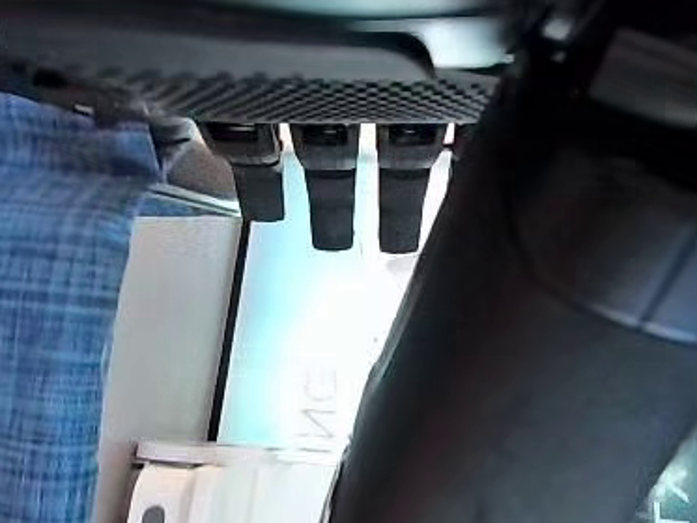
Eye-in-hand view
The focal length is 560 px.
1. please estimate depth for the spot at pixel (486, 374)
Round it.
approximately 6 cm
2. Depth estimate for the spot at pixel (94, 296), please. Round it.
approximately 21 cm
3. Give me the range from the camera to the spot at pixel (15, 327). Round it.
approximately 21 cm
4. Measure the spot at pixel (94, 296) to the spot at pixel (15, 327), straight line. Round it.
approximately 3 cm
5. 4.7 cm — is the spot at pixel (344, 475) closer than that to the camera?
no
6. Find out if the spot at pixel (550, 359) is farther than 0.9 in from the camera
yes
